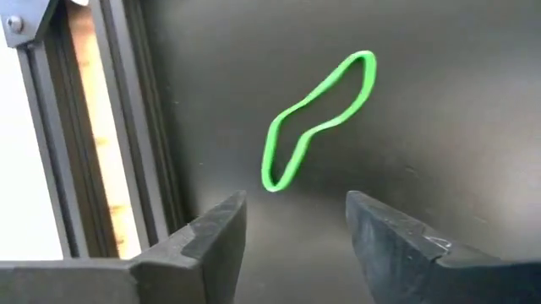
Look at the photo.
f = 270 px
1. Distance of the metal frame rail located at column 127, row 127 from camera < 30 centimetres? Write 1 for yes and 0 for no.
1
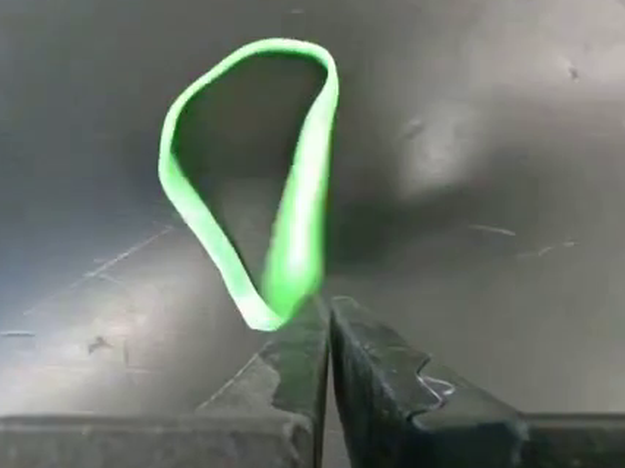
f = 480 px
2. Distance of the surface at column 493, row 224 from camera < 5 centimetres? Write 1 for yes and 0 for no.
0
